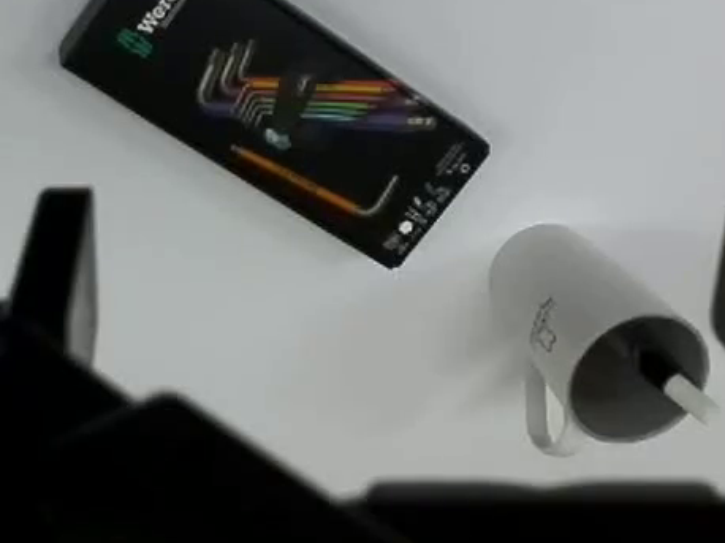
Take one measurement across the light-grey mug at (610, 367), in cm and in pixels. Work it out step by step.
Actual size ≈ 13.4 cm
Endpoints: (571, 230), (632, 443)
Apparent size = √((632 - 571)² + (443 - 230)²) = 222 px
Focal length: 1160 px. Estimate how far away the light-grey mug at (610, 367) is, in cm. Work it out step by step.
Distance = focal length × actual size / apparent size = 1160 × 13.4 / 222 = 70.0 cm
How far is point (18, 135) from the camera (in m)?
0.67
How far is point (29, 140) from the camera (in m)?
0.67
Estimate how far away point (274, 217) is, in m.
0.72
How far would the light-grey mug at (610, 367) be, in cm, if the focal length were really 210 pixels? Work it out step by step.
Distance = focal length × actual size / apparent size = 210 × 13.4 / 222 = 12.7 cm
